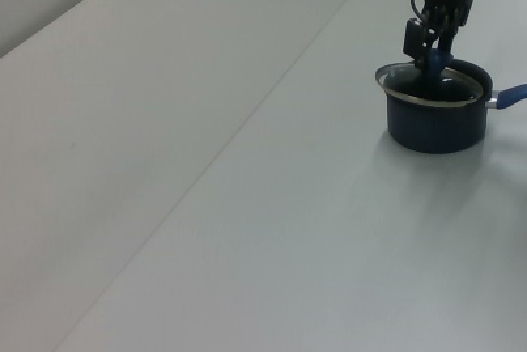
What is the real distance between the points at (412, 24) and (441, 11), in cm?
5.0
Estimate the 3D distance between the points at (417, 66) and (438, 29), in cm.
7.1
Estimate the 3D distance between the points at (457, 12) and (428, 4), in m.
0.06
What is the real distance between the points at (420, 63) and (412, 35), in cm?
6.3
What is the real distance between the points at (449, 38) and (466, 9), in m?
0.05
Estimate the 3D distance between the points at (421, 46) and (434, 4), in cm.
6.3
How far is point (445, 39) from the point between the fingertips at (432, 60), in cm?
3.8
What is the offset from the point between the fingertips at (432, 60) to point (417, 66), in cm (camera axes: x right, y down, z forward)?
-2.6, 1.2, -3.1
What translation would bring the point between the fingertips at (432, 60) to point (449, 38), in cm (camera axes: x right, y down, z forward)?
2.5, -3.3, -0.6
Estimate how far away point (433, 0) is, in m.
1.12
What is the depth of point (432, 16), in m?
1.14
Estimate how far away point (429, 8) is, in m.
1.14
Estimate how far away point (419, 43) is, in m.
1.15
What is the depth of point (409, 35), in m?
1.15
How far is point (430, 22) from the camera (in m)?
1.15
